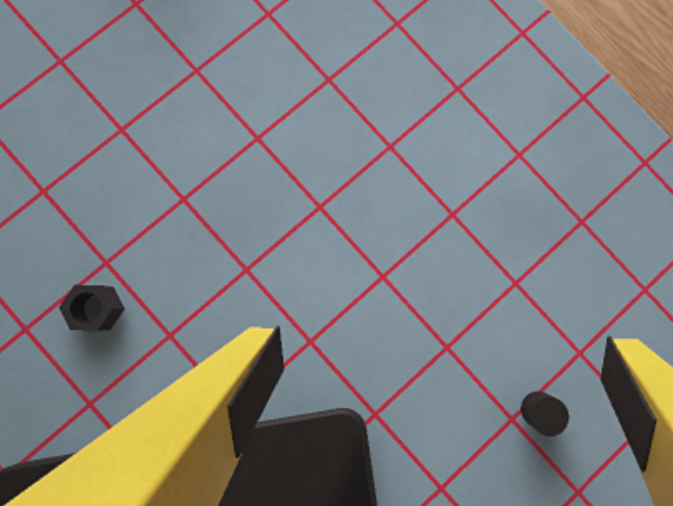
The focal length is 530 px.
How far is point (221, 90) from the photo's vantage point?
0.265 metres

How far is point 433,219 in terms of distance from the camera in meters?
0.244

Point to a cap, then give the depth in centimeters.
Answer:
(544, 413), 20.6 centimeters

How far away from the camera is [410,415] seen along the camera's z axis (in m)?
0.233

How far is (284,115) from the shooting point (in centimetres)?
25.9

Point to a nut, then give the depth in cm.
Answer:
[78,302], 25.4 cm

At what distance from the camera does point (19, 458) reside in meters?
0.254
